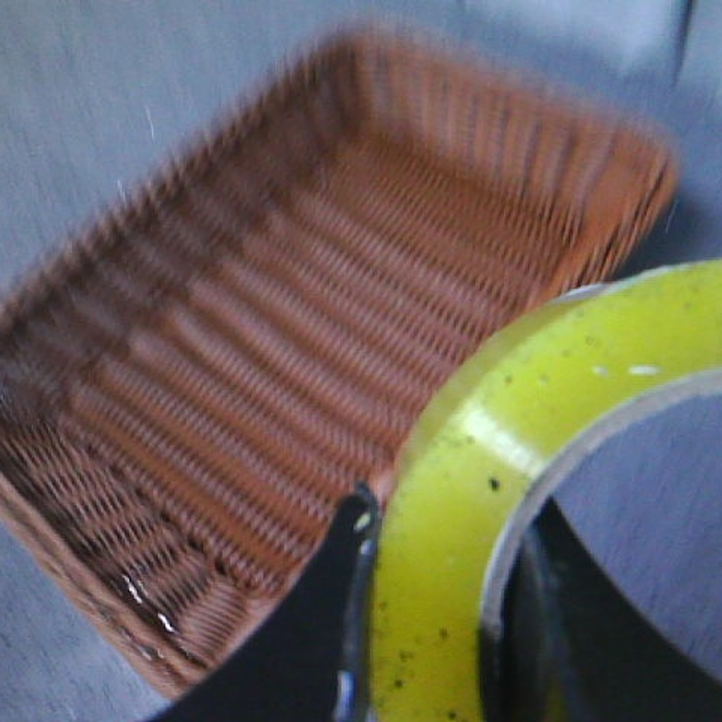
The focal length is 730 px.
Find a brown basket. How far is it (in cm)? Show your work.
Location: (166, 409)
Edge pixels: (36, 556), (508, 84)
Size in the image = √((508 - 36)² + (556 - 84)²) = 668 px
Real size ≈ 32.8 cm
Distance = focal length · real size / size in the image = 730 · 32.8 / 668 = 35.8 cm
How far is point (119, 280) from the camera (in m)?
0.407
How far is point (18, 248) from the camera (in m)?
0.486
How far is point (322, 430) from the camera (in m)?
0.378
